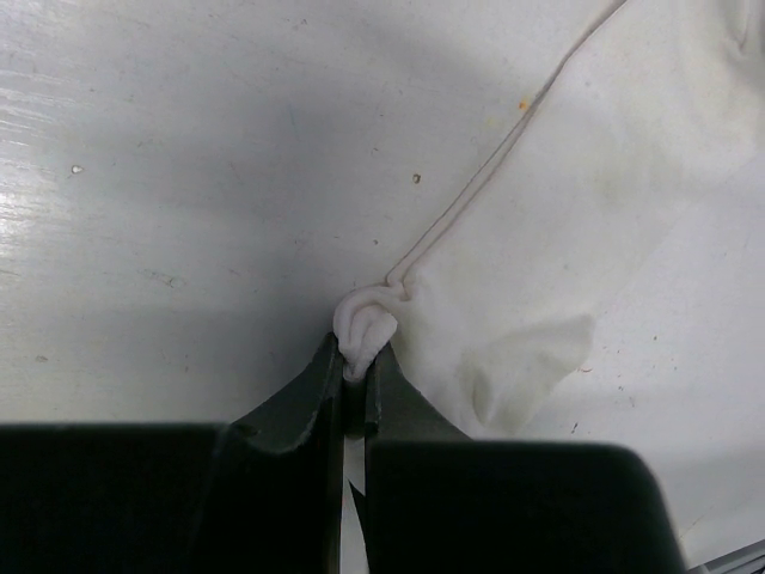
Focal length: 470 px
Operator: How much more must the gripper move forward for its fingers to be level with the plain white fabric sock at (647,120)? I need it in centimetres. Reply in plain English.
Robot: 8.3 cm forward.
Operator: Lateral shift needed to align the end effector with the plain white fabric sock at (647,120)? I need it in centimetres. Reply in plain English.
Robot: For the plain white fabric sock at (647,120): 10.7 cm to the right.
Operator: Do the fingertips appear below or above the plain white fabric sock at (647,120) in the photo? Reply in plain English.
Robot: In the photo, the fingertips are below the plain white fabric sock at (647,120).
